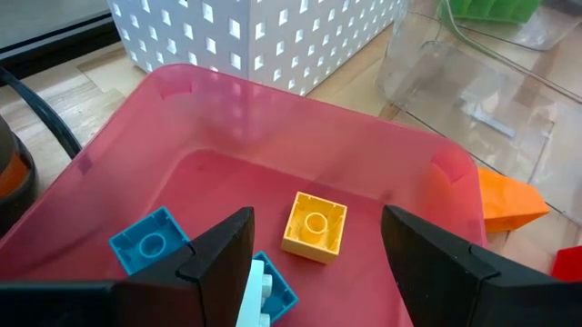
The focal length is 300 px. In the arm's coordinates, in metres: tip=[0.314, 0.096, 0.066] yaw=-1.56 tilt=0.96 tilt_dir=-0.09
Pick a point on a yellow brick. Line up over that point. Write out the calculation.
Yellow brick: pixel (316, 225)
Going straight down, the gripper lands at: (292, 275)
Offset right in the picture ≈ 0.011 m
Offset up in the picture ≈ 0.024 m
Picture right, in the arm's axes = (cos(yaw), sin(yaw)) = (cos(-1.56), sin(-1.56)) = (0.011, -1.000)
Picture up, in the arm's axes = (-sin(yaw), cos(yaw)) = (1.000, 0.011)
Move = offset right · picture right + offset up · picture up = 0.011 · (0.011, -1.000) + 0.024 · (1.000, 0.011) = (0.024, -0.011) m
New position = tip + move = (0.314, 0.096) + (0.024, -0.011) = (0.338, 0.085) m
Length of the move = √(0.024² + (-0.011)²) = 0.026 m
Lined up to begin with (within 0.02 m)? 0.026 ≥ 0.02, so no
